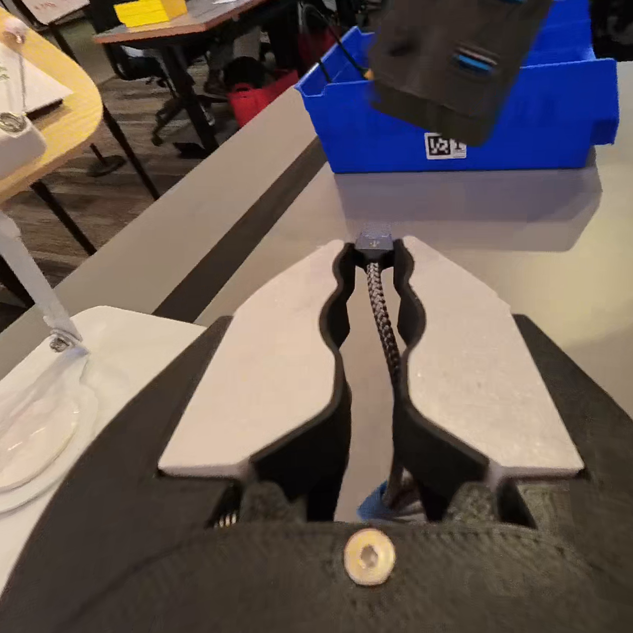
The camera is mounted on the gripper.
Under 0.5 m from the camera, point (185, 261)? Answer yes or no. Yes.
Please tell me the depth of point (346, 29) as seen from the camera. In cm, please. I'd estimate 334 cm.
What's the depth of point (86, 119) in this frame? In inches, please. I'd estimate 10 in.
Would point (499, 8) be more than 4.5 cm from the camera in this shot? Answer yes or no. Yes.
